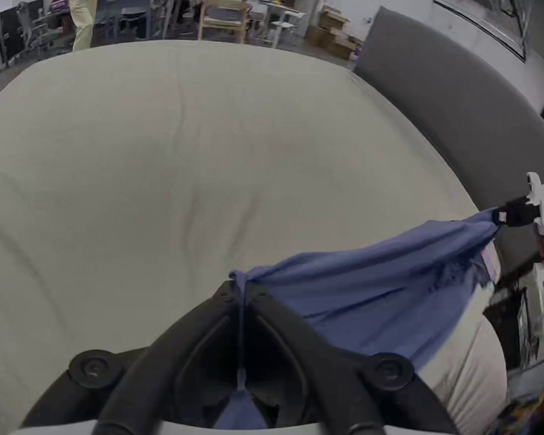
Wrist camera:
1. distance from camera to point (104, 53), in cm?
53 centimetres
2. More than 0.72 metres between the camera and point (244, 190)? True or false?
false
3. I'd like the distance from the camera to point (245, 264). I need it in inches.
11 inches
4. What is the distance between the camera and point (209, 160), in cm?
35 centimetres
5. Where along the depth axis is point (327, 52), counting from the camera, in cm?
406 centimetres
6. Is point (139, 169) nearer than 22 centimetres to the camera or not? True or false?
false
